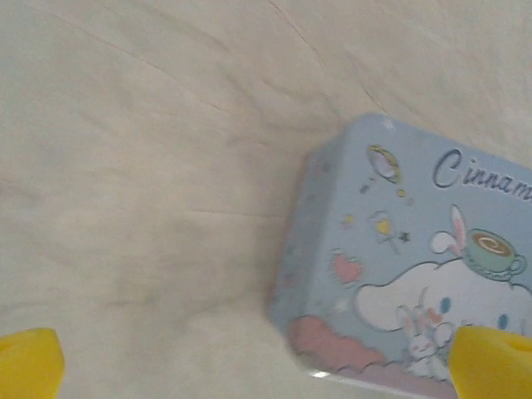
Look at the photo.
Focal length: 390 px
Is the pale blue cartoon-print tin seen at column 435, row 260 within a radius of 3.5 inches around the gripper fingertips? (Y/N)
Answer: N.
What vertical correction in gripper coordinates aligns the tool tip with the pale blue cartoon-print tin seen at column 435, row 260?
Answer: Down by 1.5 inches.
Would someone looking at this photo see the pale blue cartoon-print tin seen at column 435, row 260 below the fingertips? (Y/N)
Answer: N.
